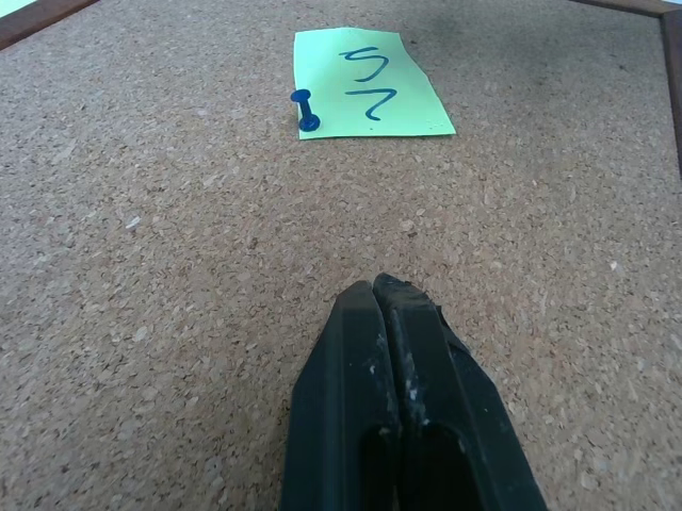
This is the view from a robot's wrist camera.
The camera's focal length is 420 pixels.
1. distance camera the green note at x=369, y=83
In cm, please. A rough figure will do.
17 cm
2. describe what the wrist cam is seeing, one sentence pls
A black gripper with its jaws together is over a brown cork board in a dark frame, with a green note with blue handwriting and a blue pushpin at its corner.
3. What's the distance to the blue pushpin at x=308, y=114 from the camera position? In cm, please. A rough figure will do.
14 cm
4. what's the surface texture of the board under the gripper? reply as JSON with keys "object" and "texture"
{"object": "board", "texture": "speckled, grainy cork"}
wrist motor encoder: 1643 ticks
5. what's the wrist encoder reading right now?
1643 ticks
